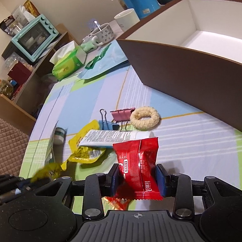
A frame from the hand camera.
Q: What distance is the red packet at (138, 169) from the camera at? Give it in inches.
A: 5 in
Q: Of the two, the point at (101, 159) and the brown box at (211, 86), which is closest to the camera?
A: the brown box at (211, 86)
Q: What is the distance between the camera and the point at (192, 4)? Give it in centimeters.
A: 28 cm
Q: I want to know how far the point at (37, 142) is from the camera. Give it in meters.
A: 0.45 m
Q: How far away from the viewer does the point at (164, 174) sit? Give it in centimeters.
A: 10 cm
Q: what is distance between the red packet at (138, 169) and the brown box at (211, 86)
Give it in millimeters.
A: 130 mm
